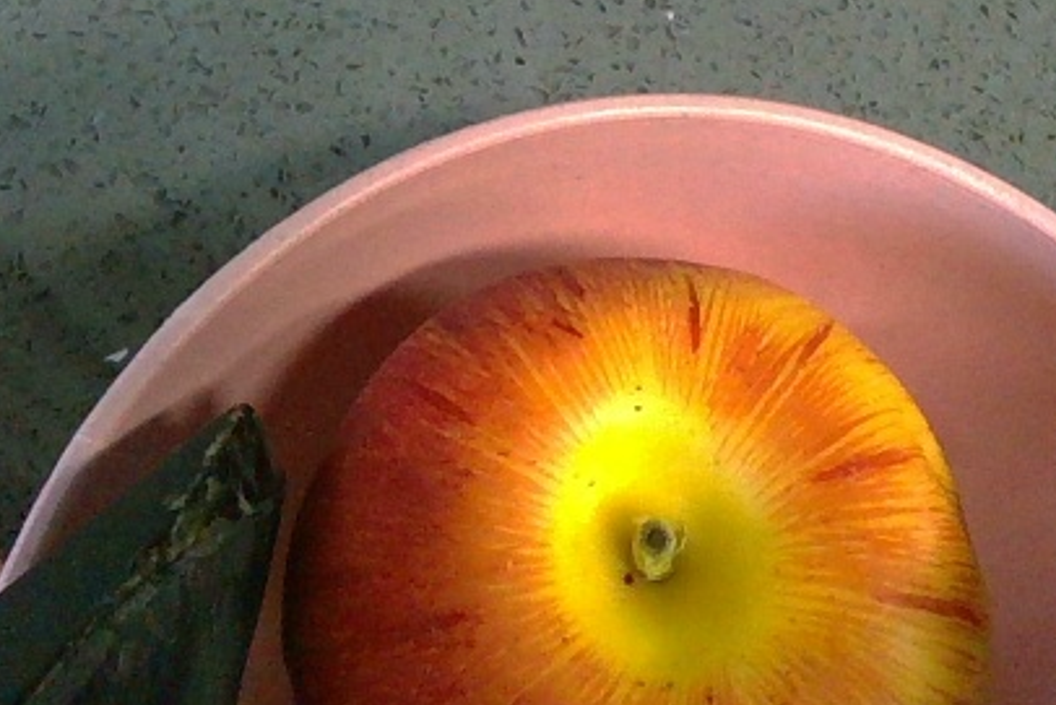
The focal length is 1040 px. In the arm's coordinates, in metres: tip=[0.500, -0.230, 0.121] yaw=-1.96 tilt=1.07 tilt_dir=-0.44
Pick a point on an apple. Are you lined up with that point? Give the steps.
Apple: at (648, 539)
Spot straight below the gripper: (685, 420)
Error right in the image: about -0.005 m
Error up in the image: about -0.013 m
Image right, in the arm's axes = (cos(yaw), sin(yaw)) = (cos(-1.96), sin(-1.96)) = (-0.379, -0.925)
Image up, in the arm's axes = (-sin(yaw), cos(yaw)) = (0.925, -0.379)
Move = error right * image right + error up * image up = -0.005 * (-0.379, -0.925) + (-0.013) * (0.925, -0.379) = (-0.010, 0.010) m
Target = tip + move = (0.500, -0.230) + (-0.010, 0.010) = (0.490, -0.220) m
Length of the move = sqrt((-0.010)^2 + 0.010^2) = 0.014 m
Lined up (within 0.02 m)? 0.014 < 0.02, so yes
